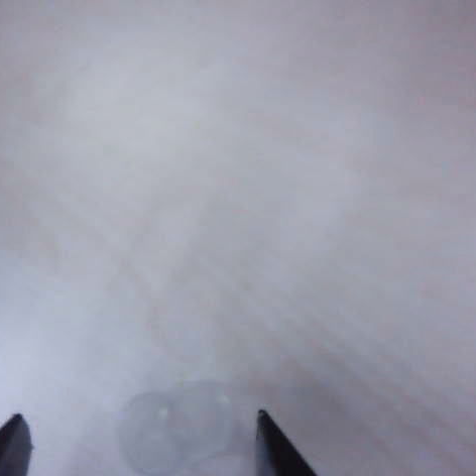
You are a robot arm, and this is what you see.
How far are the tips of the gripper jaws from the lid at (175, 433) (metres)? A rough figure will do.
0.05 metres
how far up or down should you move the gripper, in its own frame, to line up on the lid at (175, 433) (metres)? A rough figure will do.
0.04 metres down
